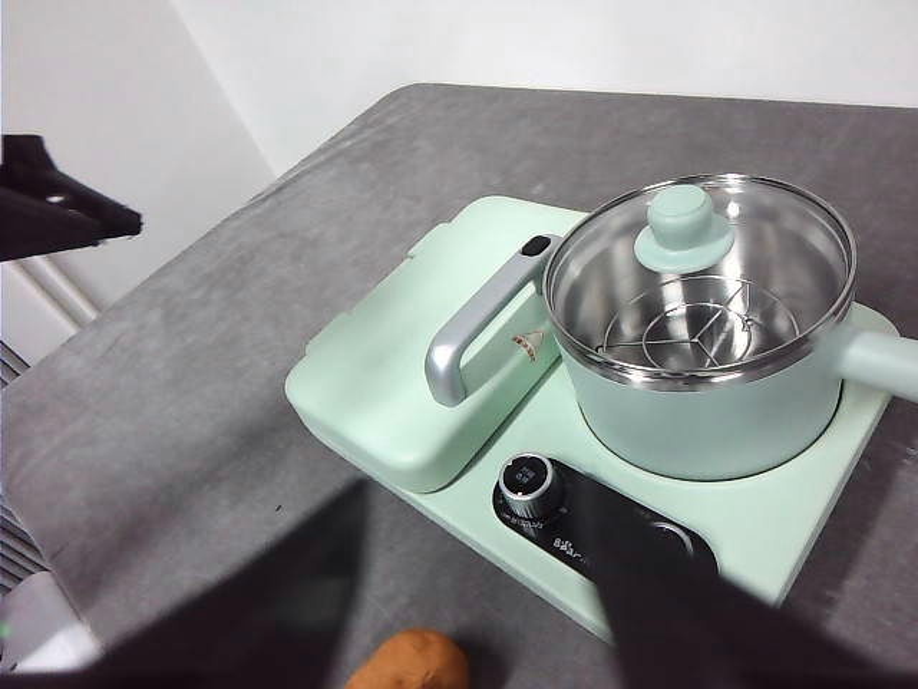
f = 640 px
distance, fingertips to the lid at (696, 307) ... 11.6 inches
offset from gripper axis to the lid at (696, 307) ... right 5.2 inches, down 1.8 inches
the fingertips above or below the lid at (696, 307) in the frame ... below
